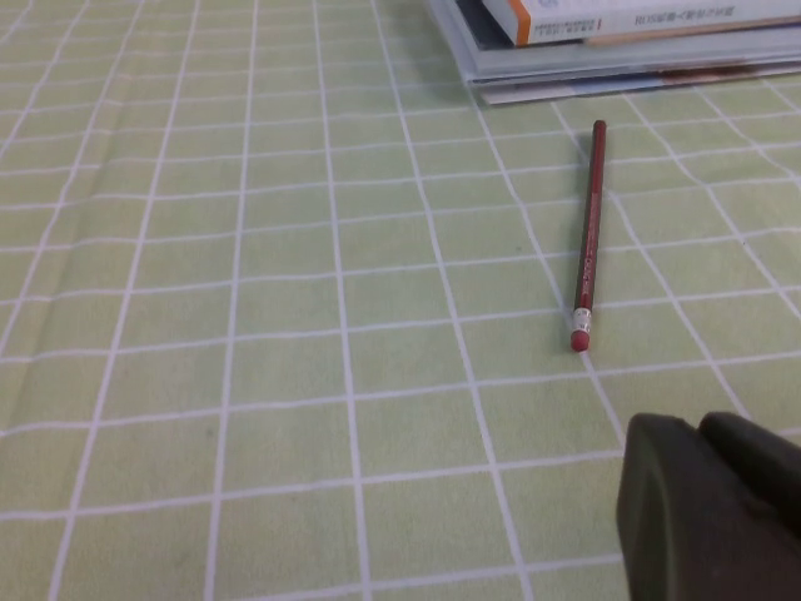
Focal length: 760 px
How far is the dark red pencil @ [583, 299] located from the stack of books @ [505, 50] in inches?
7.9 in
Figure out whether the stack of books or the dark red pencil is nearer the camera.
the dark red pencil
